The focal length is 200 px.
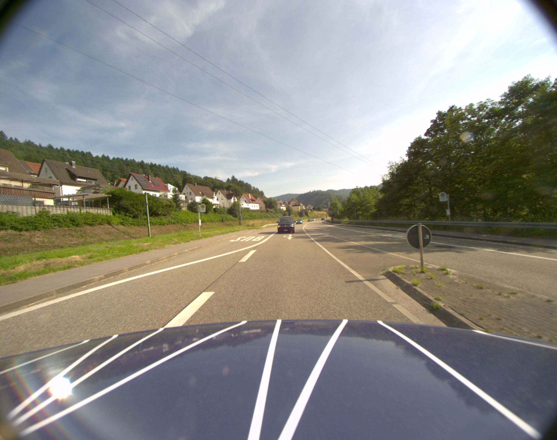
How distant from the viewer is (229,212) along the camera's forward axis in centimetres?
7441

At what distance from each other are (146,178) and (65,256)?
6233 centimetres

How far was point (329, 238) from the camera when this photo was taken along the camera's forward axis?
15762mm

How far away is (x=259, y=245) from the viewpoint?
13124 millimetres

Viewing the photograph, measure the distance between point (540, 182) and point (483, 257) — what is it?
311 inches

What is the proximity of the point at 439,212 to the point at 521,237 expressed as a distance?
989cm

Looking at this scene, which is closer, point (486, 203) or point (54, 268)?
point (54, 268)

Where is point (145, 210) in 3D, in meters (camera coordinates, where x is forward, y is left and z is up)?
(37.61, 25.83, 2.29)

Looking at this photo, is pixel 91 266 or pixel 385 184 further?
pixel 385 184

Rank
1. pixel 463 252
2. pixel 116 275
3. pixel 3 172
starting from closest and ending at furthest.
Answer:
pixel 116 275 < pixel 463 252 < pixel 3 172

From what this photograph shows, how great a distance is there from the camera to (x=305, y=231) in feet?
83.2

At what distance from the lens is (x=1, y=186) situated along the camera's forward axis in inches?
1026

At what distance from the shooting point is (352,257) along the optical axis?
8.04 metres

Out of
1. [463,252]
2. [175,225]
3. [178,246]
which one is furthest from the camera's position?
[175,225]

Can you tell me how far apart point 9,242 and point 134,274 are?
24.4 meters

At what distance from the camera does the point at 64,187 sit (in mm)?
39722

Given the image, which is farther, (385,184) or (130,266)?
(385,184)

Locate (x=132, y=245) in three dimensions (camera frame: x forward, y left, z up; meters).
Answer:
(12.22, 9.18, -1.44)

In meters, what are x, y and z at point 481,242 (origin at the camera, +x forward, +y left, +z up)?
(11.35, -11.70, -1.20)

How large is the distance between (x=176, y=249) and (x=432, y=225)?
69.5ft

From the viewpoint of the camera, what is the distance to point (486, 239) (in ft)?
37.7

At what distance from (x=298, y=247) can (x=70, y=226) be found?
31.1 metres

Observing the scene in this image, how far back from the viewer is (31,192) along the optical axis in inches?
1154
